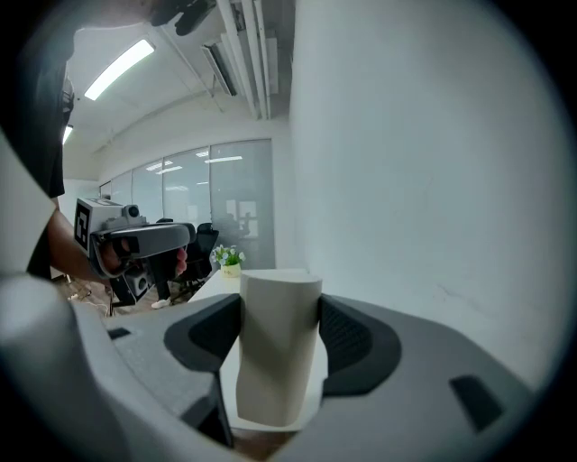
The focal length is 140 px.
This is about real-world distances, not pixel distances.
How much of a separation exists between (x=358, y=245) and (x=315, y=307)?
283 millimetres

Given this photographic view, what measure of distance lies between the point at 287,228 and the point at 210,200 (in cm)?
133.4

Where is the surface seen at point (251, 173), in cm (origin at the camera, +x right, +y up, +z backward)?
(-54.5, 87.9, -198.9)

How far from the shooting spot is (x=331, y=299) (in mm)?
81

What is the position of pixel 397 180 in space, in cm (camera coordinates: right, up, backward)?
(17.5, 8.0, -17.5)

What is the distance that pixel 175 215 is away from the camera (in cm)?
204.4

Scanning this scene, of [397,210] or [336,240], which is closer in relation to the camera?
[397,210]

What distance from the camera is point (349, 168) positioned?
33.3 centimetres

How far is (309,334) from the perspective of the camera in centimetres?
8.2

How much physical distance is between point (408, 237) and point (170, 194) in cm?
299.0

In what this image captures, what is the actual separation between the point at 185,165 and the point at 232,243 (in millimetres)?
1607

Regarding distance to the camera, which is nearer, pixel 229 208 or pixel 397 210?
pixel 397 210

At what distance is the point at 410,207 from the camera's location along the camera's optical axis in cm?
15.4

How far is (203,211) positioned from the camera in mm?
2055

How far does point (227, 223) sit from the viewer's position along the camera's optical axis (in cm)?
210.1

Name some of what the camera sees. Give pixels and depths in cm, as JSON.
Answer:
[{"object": "cream paper cup", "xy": [272, 344], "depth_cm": 7.4}]

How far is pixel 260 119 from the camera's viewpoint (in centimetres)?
183.6

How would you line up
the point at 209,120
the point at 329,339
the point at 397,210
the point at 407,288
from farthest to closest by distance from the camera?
the point at 209,120 > the point at 397,210 > the point at 407,288 > the point at 329,339
